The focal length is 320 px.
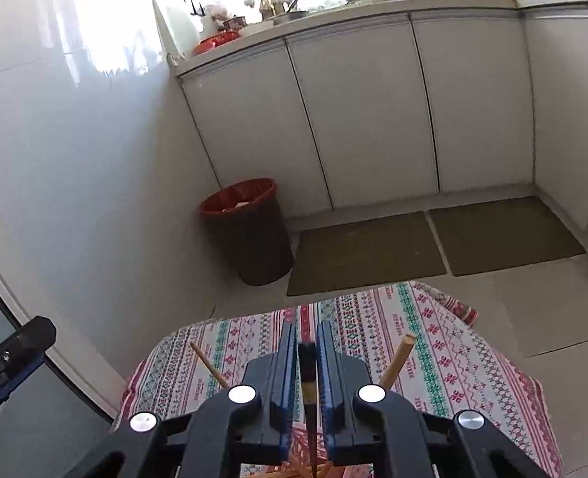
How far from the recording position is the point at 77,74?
558 mm

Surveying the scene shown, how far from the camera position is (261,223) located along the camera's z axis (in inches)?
38.23

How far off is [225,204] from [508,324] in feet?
3.142

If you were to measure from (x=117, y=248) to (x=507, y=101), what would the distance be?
123.9cm

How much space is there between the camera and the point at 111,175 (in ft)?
2.211

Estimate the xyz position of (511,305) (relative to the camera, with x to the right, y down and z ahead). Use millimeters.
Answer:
(562, 166, 672)

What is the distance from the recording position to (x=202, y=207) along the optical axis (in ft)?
3.375

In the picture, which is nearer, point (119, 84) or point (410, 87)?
point (119, 84)

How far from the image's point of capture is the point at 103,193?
2.107 ft

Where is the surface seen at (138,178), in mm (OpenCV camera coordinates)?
(-414, -164, 772)

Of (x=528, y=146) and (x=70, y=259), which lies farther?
(x=528, y=146)

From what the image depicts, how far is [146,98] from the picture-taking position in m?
0.823

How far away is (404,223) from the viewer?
1135 mm

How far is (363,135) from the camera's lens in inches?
39.82

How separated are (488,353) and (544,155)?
0.901 m

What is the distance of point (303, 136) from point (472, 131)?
0.589 m

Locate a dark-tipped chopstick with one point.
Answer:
[310,408]

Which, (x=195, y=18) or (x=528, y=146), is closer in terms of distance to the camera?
(x=528, y=146)
